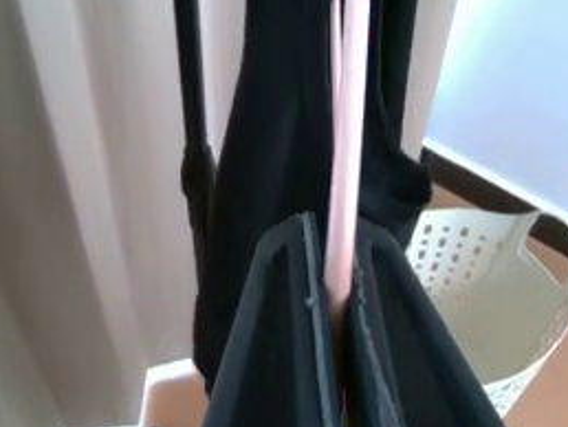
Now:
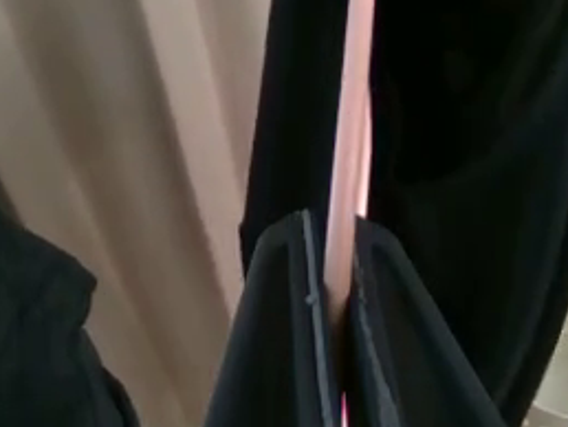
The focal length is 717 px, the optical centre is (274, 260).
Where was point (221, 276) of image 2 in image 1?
[85, 229]
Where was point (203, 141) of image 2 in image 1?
[70, 87]
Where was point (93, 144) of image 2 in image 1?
out of view
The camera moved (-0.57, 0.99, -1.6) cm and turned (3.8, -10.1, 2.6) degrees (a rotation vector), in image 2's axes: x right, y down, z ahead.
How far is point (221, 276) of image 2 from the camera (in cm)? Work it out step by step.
Match in image 1: (85, 229)
Lens distortion: small
With the camera's turn undone = (85, 229) rotated by (-3.8, 10.1, -2.6) degrees = (215, 282)
Disparity in x = 215 - 221 = -6 px, too small to triangulate
Depth ~ 100.8 cm
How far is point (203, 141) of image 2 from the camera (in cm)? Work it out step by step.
Match in image 1: (70, 87)
Lens distortion: small
With the camera's turn undone = (70, 87) rotated by (-3.8, 10.1, -2.6) degrees = (197, 148)
Disparity in y = 148 - 141 = 7 px, too small to triangulate
Depth ~ 85.2 cm
